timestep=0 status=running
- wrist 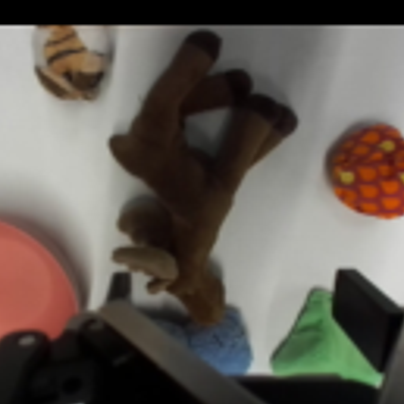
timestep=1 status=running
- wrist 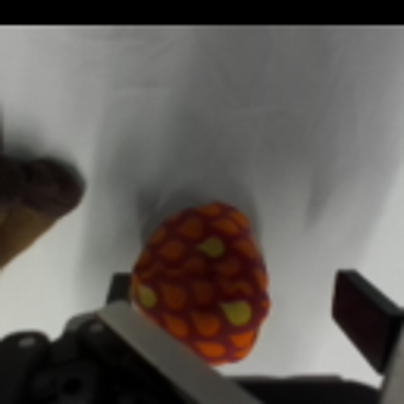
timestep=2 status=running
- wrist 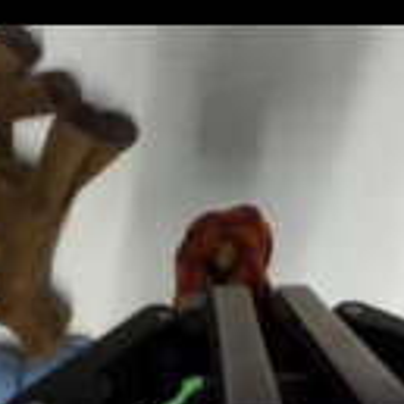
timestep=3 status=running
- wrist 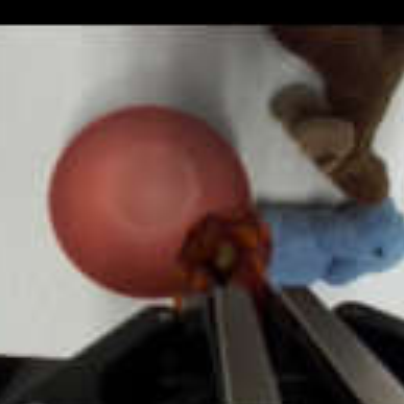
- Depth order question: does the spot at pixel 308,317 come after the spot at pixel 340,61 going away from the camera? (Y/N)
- N
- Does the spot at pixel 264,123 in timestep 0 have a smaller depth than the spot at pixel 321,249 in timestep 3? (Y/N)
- Y
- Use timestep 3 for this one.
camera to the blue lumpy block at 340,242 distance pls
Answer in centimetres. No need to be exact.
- Approx. 34 cm
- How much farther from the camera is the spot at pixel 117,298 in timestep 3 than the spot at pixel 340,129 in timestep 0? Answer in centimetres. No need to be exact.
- 6 cm
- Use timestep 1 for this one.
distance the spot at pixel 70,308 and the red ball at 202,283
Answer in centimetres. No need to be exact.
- Approx. 9 cm
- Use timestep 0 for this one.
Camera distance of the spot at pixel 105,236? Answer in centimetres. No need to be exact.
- Approx. 34 cm
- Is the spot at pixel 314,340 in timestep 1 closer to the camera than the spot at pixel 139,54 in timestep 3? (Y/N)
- Y
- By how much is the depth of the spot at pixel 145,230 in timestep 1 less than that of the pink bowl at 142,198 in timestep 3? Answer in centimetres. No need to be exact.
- 17 cm
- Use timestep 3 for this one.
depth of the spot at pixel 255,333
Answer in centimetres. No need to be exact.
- Approx. 9 cm
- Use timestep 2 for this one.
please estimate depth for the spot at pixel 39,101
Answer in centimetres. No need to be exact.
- Approx. 24 cm
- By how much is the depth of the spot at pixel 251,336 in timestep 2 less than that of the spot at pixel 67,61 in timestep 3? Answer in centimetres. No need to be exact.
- 24 cm
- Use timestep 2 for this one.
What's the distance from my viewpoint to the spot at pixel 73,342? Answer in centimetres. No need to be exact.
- Approx. 30 cm
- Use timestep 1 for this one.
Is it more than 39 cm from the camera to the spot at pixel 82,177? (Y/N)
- N
